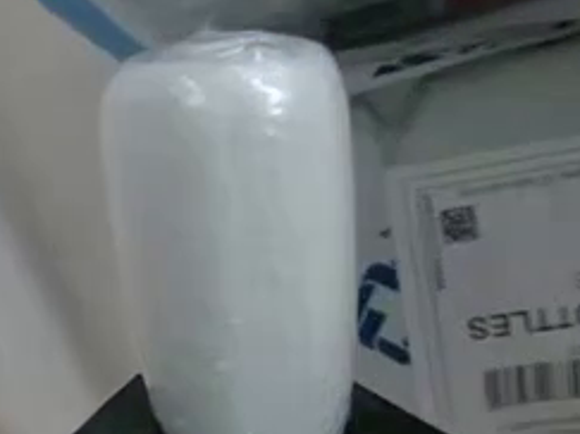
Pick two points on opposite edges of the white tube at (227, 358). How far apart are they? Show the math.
True span ≈ 2.4 cm
Edges: (142, 363), (352, 353)
Span in the image = sqrt((352 - 142)^2 + (363 - 353)^2) = 210 px
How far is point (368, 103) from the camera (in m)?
0.169
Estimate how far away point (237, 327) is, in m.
0.081
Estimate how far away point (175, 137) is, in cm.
7.5
